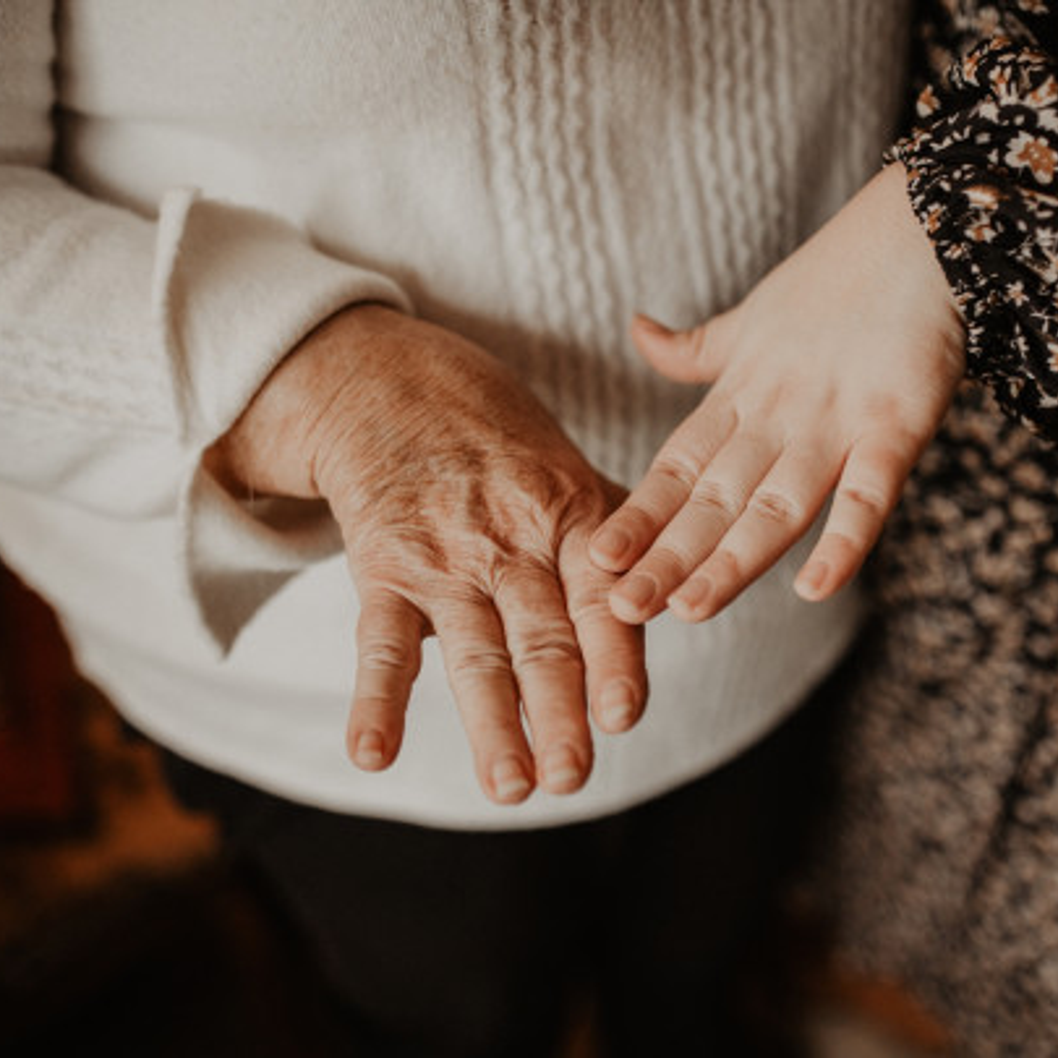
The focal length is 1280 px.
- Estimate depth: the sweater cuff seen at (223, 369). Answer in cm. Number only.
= 38.8
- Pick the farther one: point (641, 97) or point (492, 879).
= point (492, 879)
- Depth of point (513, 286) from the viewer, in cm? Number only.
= 43.4
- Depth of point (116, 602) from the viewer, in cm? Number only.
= 49.9
